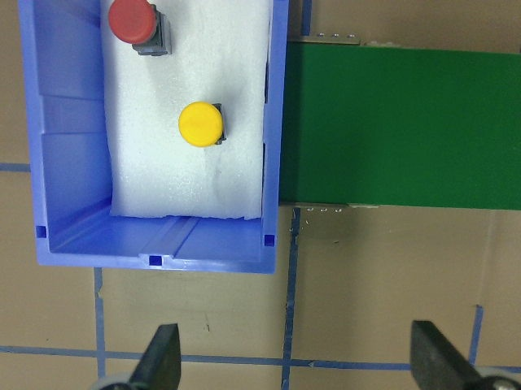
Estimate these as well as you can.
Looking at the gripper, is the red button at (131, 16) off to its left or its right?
left

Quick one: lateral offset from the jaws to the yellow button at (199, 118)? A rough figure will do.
left: 7 cm

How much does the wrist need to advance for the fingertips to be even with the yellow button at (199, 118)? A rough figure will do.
approximately 17 cm

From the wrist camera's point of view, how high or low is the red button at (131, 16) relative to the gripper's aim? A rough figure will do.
up: 19 cm

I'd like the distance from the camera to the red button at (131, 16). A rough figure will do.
approximately 31 cm

